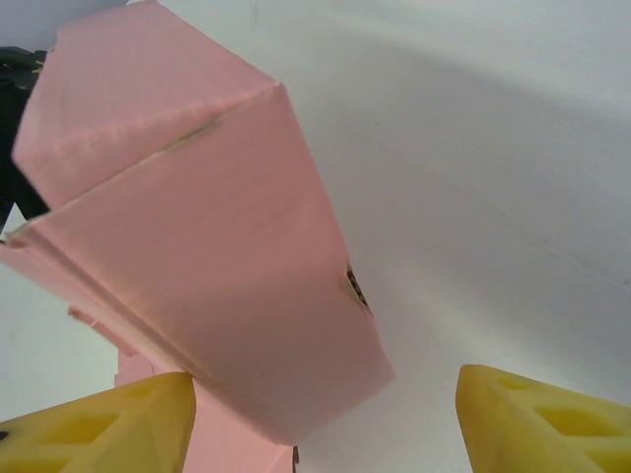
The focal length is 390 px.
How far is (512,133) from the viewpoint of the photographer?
0.258m

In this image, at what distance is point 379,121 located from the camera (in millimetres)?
299

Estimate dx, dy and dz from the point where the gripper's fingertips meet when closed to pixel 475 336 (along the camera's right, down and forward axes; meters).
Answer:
(0.090, 0.022, 0.127)

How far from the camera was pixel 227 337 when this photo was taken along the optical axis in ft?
0.301

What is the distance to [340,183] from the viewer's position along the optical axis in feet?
0.948

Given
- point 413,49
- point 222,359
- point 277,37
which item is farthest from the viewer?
point 277,37

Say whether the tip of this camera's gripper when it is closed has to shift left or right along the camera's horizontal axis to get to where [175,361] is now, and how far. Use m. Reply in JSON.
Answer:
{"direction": "left", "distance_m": 0.034}

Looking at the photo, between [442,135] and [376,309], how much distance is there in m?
0.134

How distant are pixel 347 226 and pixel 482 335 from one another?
0.366ft

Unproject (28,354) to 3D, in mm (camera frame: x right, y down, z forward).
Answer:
(-253, 103, 333)

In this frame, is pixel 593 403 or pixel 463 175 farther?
pixel 463 175

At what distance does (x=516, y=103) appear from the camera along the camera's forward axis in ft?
0.871

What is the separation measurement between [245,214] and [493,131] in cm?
24.1

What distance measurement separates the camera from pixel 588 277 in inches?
8.35

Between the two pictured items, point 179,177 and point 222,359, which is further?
point 222,359

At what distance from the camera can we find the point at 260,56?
1.230 ft

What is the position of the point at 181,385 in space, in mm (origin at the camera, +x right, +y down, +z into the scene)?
(-31, 34, 88)

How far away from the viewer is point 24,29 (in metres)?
0.463

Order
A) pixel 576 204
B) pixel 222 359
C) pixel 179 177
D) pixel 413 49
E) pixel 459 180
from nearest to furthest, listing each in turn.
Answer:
pixel 179 177 < pixel 222 359 < pixel 576 204 < pixel 459 180 < pixel 413 49

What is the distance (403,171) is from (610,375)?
167mm

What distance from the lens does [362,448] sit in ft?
0.716

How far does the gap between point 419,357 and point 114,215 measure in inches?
7.90

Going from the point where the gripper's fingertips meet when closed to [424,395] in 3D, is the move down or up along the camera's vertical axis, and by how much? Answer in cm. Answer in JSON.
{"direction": "down", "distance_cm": 5.5}

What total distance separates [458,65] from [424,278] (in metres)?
0.171

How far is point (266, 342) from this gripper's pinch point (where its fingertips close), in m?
0.017

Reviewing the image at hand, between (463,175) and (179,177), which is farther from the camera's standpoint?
(463,175)

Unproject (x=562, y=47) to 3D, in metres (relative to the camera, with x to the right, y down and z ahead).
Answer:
(0.173, -0.133, 0.269)
